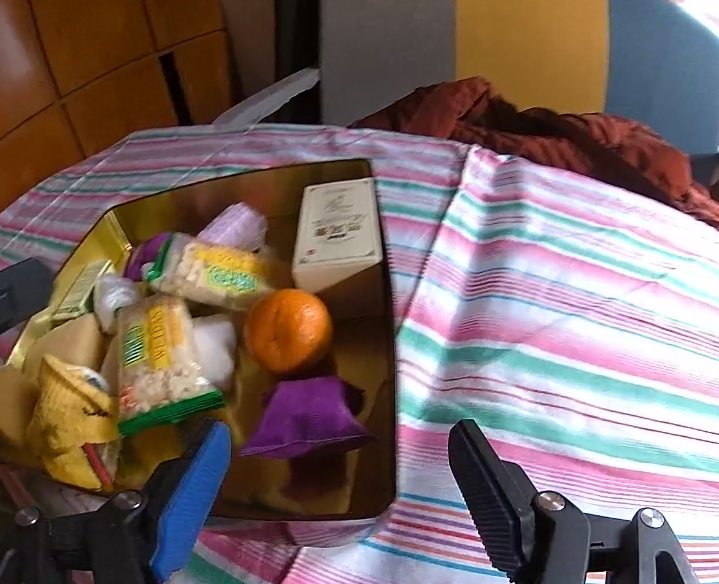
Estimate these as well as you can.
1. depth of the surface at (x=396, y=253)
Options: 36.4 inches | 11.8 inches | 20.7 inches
11.8 inches
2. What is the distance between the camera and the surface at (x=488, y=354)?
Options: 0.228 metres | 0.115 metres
0.228 metres
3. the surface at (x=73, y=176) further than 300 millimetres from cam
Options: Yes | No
Yes
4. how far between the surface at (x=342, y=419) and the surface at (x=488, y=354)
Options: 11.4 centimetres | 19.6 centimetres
11.4 centimetres
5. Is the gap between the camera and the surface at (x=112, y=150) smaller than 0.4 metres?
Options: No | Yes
No
